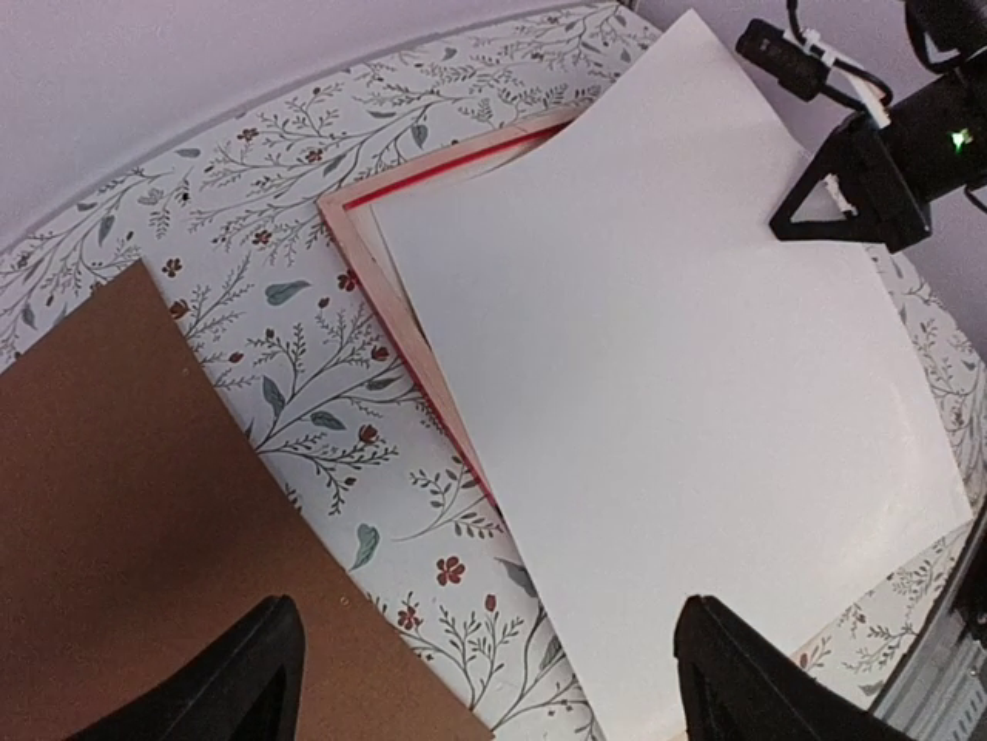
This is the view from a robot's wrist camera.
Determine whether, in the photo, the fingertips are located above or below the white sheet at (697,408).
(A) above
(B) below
(B)
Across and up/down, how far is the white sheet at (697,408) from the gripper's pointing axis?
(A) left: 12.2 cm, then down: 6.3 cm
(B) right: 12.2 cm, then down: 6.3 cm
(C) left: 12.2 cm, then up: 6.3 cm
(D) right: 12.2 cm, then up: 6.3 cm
(B)
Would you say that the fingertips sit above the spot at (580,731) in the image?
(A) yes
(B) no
(A)
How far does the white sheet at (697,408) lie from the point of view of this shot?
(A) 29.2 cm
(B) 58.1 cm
(A)
